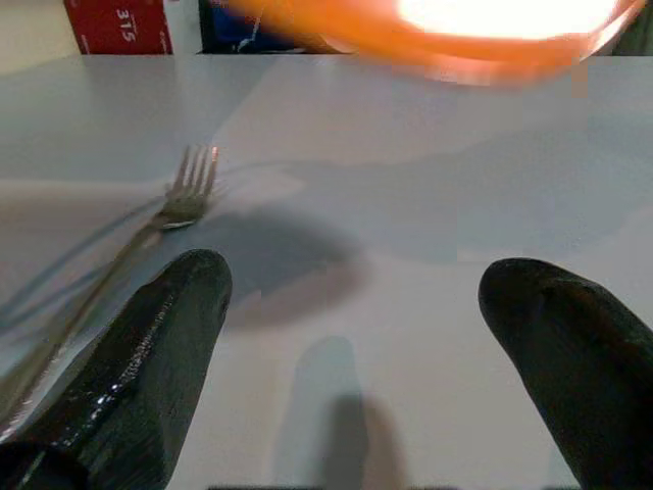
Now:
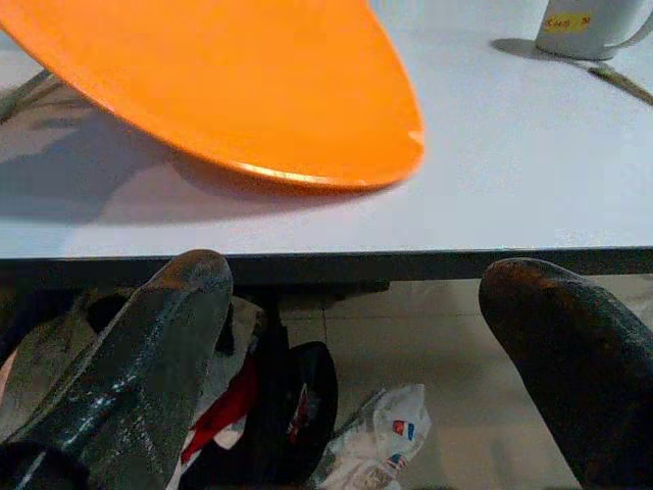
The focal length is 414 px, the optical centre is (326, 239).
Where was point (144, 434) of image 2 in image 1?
on the gripper
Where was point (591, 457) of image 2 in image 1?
on the gripper
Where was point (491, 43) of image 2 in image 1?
out of view
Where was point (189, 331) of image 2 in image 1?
on the gripper
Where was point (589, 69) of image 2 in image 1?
out of view
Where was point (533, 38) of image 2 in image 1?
out of view
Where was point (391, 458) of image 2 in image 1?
out of view
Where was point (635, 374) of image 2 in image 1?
on the gripper
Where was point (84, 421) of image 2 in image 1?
on the gripper
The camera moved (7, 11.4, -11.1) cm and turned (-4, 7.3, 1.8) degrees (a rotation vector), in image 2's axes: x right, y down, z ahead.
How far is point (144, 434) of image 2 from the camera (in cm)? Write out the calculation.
In image 1: it moves with the camera, so can't triangulate
Depth ≈ 6.1 cm
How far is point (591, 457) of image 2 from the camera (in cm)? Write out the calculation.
In image 1: it moves with the camera, so can't triangulate
Depth ≈ 6.8 cm
